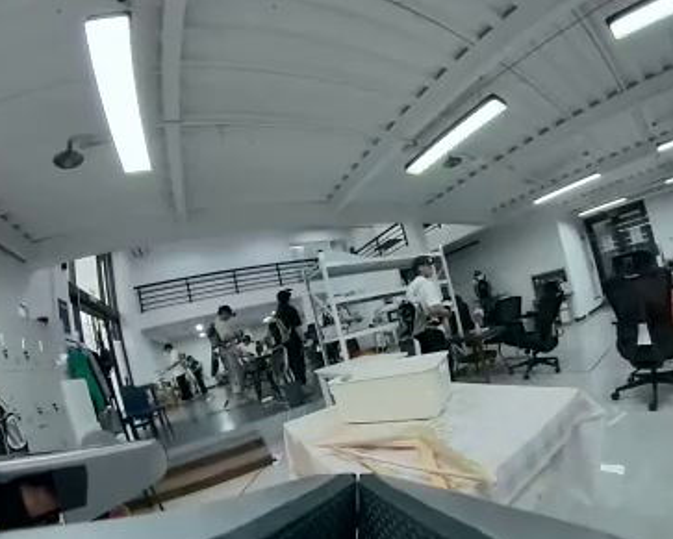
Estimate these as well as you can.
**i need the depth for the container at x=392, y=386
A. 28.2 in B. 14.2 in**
A

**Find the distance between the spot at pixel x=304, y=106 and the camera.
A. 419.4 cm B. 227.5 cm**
B

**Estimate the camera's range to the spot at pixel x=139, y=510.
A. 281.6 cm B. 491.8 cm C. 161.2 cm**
C

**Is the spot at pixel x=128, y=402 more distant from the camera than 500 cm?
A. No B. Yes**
A

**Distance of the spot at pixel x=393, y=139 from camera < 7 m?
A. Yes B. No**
A

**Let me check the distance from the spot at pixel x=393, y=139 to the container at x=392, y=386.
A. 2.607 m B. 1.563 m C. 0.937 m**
A

